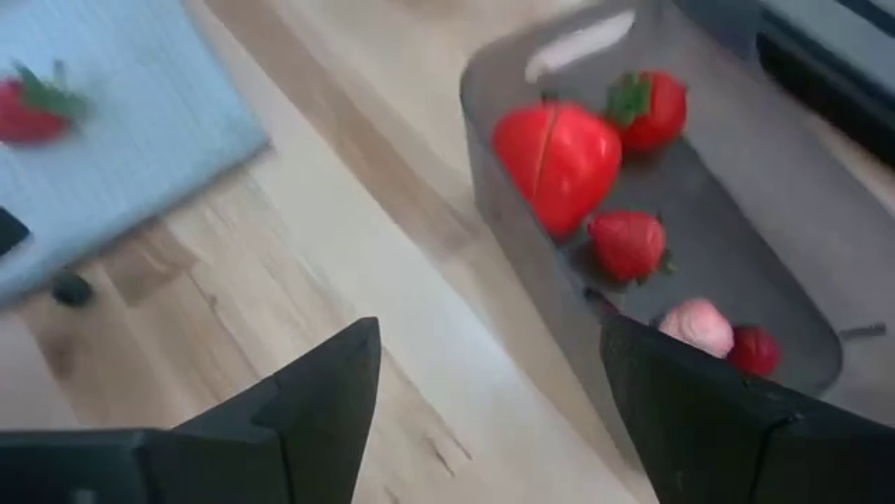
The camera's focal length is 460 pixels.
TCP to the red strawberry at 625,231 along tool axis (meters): 0.099
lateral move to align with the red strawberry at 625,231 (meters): right: 0.069
